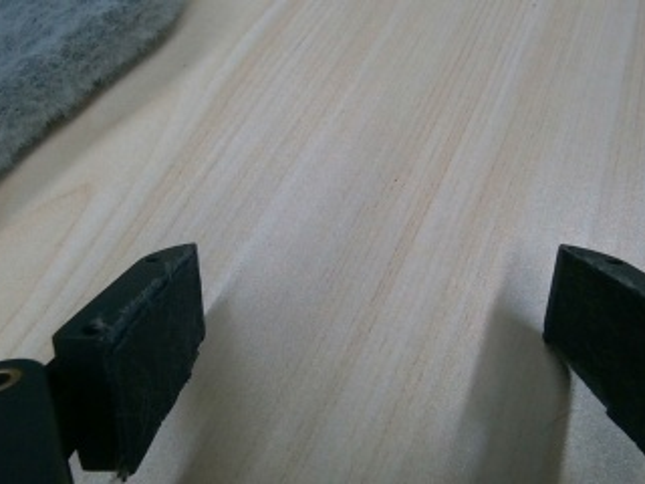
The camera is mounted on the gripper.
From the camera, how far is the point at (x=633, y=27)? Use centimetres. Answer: 15.5cm
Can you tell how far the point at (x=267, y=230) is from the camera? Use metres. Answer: 0.118m
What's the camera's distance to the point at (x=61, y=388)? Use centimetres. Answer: 6.3cm
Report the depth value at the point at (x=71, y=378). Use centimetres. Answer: 6.3cm
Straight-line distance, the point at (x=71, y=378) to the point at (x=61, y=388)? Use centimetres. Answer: 0.2cm
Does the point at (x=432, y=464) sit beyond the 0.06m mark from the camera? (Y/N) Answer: Y
